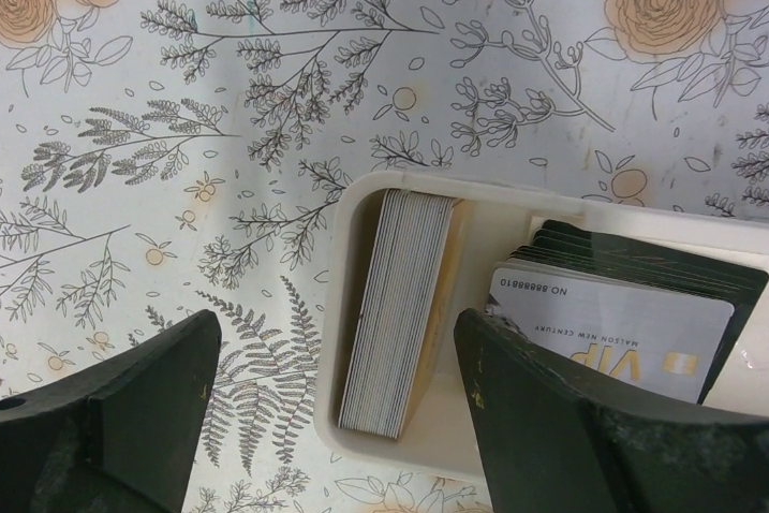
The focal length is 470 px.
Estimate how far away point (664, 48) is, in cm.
16.7
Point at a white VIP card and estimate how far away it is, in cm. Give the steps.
Position in the image: (636, 332)
Edges: (487, 307), (715, 353)
Size in the image = sqrt((715 - 487)^2 + (353 - 307)^2) = 233 px
Physical size ≈ 8.6 cm
Depth = focal length * physical size / size in the image = 470 * 8.6 / 233 = 17.3 cm
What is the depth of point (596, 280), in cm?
17.6
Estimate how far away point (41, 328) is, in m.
0.241
